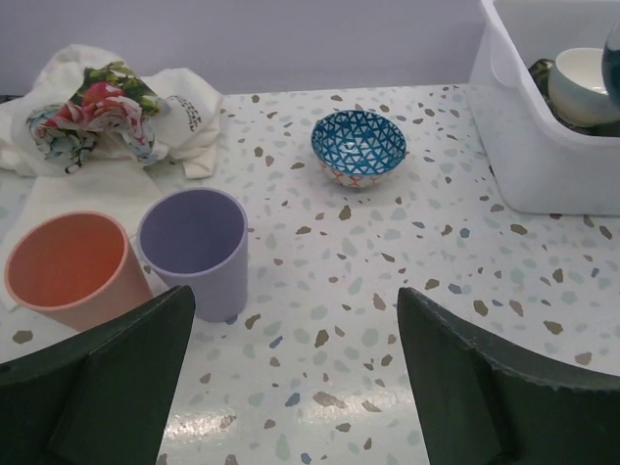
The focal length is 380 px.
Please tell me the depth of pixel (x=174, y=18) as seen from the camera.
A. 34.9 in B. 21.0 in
B.
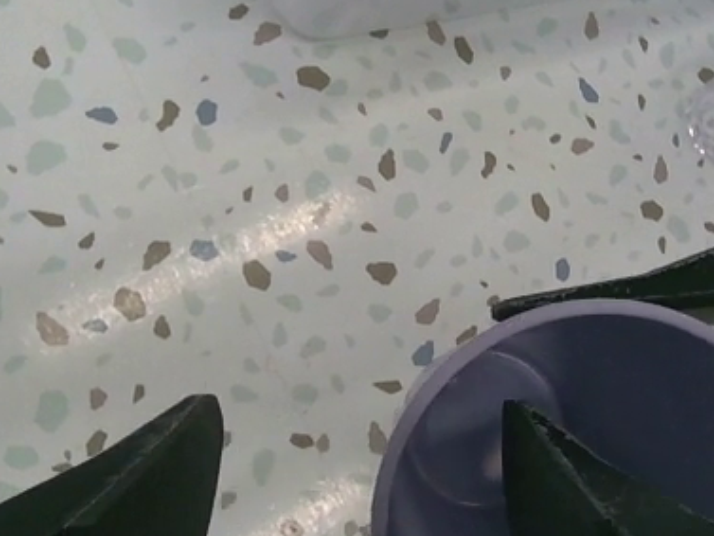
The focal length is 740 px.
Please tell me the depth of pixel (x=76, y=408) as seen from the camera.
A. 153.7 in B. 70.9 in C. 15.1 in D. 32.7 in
C.
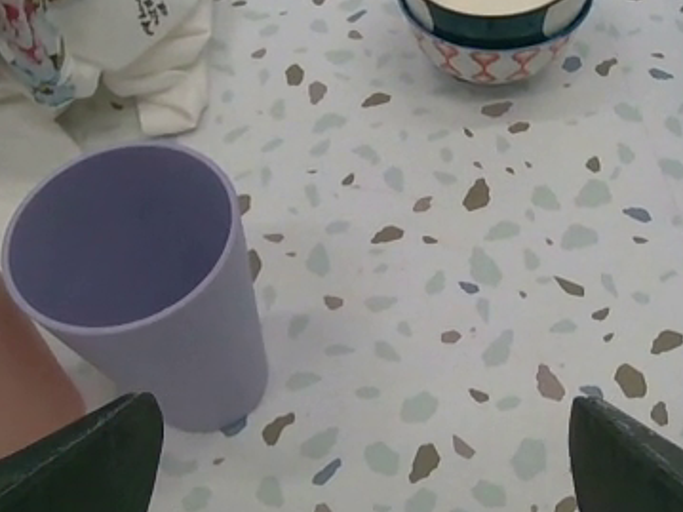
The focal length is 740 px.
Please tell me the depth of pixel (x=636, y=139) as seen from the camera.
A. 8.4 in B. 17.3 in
B.
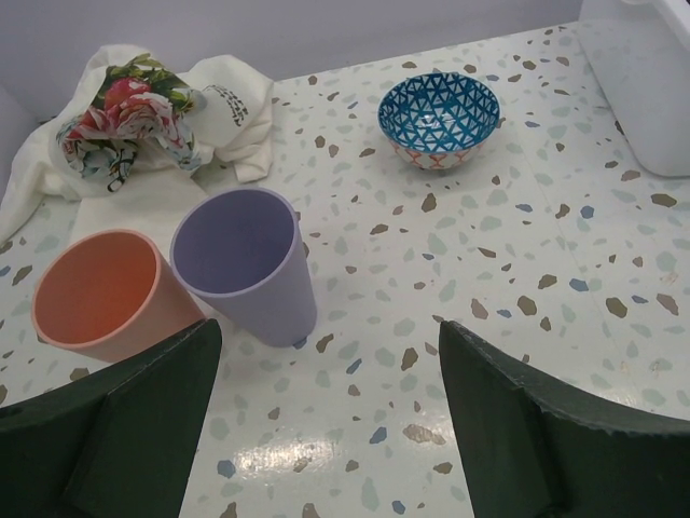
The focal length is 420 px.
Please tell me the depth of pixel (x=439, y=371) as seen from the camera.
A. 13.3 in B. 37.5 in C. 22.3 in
A.
